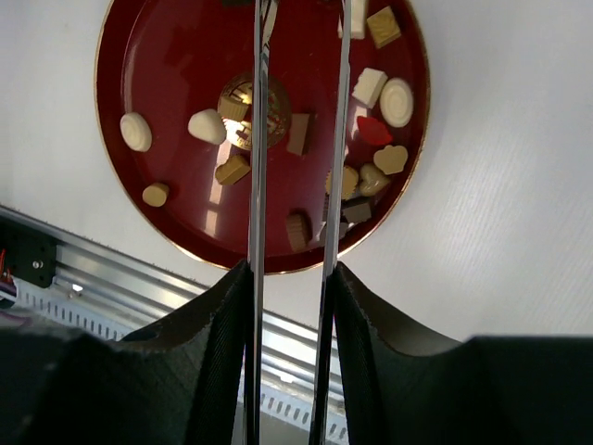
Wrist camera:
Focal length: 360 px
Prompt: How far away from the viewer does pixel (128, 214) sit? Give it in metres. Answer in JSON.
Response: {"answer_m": 0.398}

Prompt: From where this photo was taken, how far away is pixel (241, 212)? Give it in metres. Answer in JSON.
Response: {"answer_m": 0.361}

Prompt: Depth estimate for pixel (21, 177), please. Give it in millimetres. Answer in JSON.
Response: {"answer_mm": 420}

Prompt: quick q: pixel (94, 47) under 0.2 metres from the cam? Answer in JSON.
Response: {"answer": false}

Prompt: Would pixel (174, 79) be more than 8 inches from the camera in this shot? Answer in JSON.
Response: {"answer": true}

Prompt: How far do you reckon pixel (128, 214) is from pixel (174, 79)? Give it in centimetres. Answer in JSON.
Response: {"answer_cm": 15.6}

